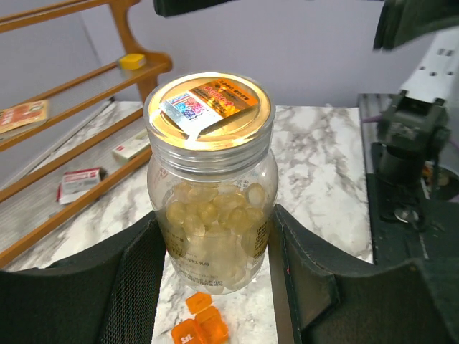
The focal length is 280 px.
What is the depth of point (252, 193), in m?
0.096
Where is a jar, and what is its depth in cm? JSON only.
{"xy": [214, 178], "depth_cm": 8.4}
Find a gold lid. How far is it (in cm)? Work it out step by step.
Pixel: (238, 129)
Opposite edges: (144, 111), (273, 111)
Size in pixels = 273 - 144 = 129 px
Physical size: about 3.7 cm
Distance from the camera = focal length * physical size / size in pixels = 280 * 3.7 / 129 = 8.0 cm
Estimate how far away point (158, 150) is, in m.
0.081
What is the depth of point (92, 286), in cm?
6.4
